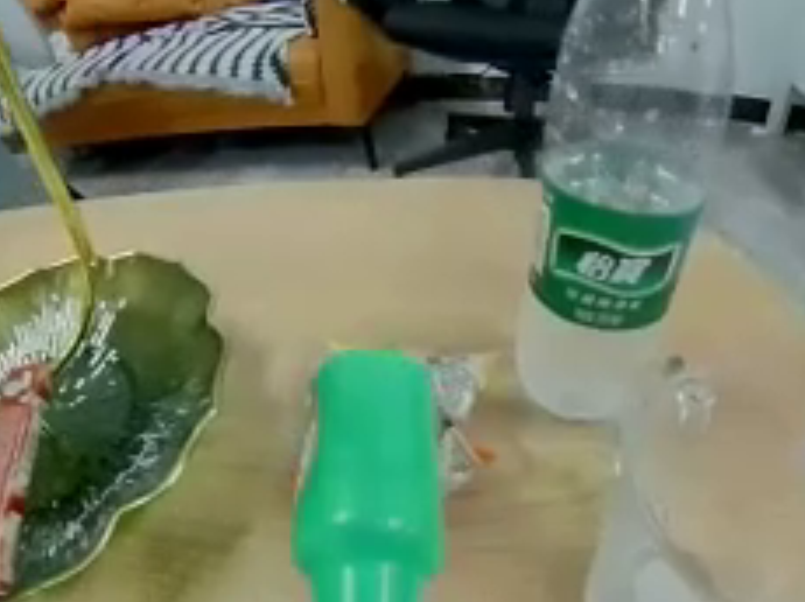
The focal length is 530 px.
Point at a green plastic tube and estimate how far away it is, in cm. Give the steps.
Pixel: (369, 481)
Opposite edges: (291, 538), (438, 546)
Size in pixels = sqrt((438 - 291)**2 + (546 - 538)**2) = 147 px
True size ~ 3.4 cm
Depth = focal length * true size / size in pixels = 530 * 3.4 / 147 = 12.3 cm
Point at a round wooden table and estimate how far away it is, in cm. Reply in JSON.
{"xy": [309, 271], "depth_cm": 37.1}
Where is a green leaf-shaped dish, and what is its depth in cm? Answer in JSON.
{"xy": [99, 404], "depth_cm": 29.0}
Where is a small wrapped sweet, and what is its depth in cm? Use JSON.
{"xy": [453, 418], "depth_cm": 22.7}
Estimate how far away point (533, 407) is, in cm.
26.7
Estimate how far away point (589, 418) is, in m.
0.254
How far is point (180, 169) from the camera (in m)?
1.657
